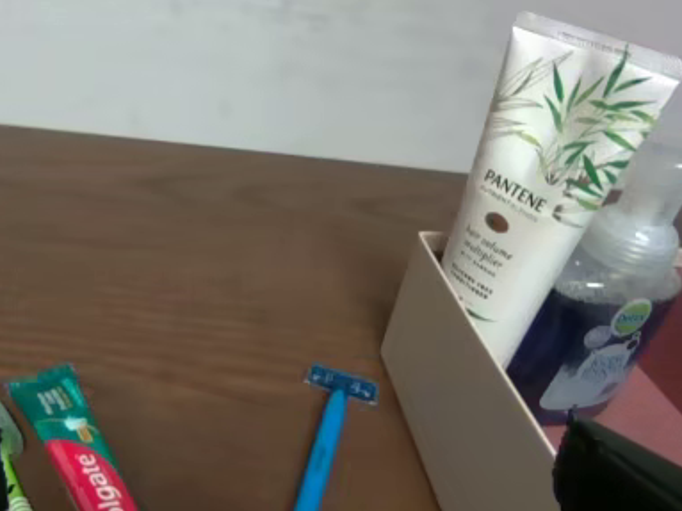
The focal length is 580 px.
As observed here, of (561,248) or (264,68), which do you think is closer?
(561,248)

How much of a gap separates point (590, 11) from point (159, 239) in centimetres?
46.9

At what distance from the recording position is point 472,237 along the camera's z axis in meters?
0.28

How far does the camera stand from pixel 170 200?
483 millimetres

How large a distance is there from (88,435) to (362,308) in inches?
8.25

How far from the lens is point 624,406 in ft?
1.25

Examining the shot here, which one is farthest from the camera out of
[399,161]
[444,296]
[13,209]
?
[399,161]

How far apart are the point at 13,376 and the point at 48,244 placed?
130mm

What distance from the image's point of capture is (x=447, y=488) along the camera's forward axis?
0.915 ft

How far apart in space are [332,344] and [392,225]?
0.18 meters

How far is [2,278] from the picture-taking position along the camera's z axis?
0.35 meters

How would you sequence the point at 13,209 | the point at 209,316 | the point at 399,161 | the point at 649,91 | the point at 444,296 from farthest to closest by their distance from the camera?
the point at 399,161, the point at 13,209, the point at 209,316, the point at 444,296, the point at 649,91

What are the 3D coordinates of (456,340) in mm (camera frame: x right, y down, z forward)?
(52, 39, 276)

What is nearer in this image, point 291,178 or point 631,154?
point 631,154

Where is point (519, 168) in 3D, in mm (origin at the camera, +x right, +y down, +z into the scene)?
(77, -38, 264)

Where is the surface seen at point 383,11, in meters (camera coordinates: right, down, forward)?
(0.039, -0.230, 0.551)

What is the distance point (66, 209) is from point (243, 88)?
0.718ft

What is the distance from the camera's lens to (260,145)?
604mm

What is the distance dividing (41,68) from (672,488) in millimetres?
587

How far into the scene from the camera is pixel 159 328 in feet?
1.15

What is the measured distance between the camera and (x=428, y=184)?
2.049 ft

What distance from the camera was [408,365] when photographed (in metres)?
0.33

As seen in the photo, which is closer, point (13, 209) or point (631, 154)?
point (631, 154)
